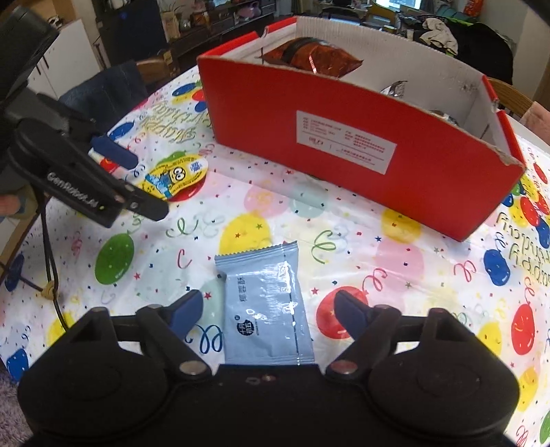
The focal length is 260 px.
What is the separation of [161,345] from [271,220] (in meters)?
0.16

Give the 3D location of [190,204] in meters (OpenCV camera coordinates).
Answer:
(-0.075, -0.028, 0.231)

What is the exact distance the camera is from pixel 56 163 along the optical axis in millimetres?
94

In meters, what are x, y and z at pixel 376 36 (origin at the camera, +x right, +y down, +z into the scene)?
(0.141, -0.264, 0.244)

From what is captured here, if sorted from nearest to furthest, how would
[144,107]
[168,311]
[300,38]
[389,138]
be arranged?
[168,311]
[389,138]
[300,38]
[144,107]

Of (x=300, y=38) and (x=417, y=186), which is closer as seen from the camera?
(x=417, y=186)

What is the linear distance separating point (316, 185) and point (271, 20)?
4.31 meters

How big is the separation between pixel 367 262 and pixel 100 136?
0.26 m

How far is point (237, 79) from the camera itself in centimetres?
18.2

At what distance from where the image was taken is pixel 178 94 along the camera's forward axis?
0.35 meters

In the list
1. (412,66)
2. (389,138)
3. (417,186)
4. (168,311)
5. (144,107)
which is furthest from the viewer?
(144,107)

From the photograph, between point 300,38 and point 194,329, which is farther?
point 300,38

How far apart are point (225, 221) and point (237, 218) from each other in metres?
0.01

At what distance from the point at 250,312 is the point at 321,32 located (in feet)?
1.21

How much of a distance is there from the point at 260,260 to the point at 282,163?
0.12 meters

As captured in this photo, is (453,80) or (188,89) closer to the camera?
(453,80)

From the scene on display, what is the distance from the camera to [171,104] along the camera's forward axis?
1.099 feet

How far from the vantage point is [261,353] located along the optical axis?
0.16m

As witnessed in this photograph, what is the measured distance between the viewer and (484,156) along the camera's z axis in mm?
119

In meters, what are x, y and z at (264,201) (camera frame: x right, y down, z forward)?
(-0.005, -0.029, 0.228)

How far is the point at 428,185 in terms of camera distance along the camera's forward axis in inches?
6.67

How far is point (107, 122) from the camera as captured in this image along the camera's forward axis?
44.3 centimetres

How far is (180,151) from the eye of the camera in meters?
0.27
